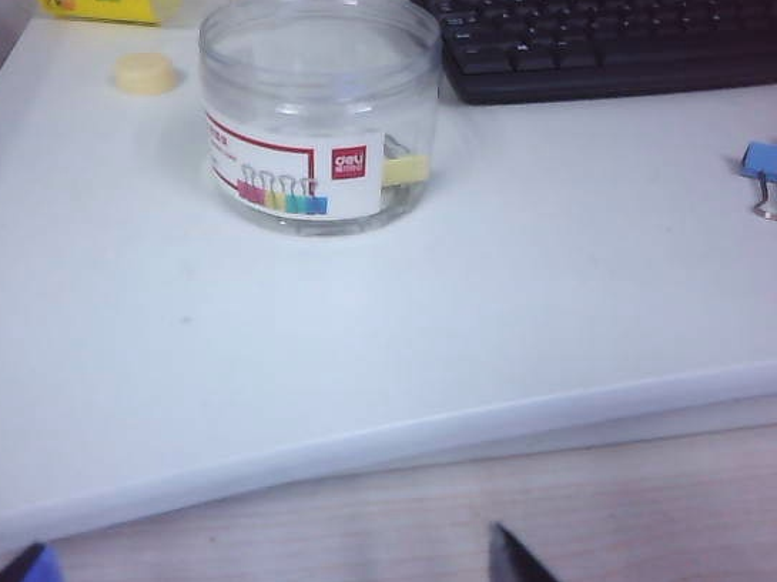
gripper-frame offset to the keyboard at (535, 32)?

12.1 cm to the right, 3.0 cm up and 33.4 cm forward

